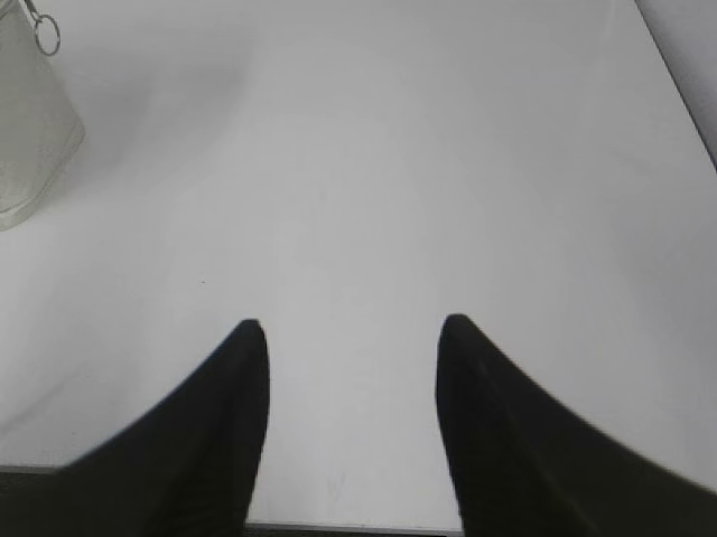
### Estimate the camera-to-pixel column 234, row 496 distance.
About 9.1 centimeters

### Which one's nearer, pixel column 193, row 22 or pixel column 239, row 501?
Pixel column 239, row 501

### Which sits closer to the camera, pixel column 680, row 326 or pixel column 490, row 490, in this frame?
Pixel column 490, row 490

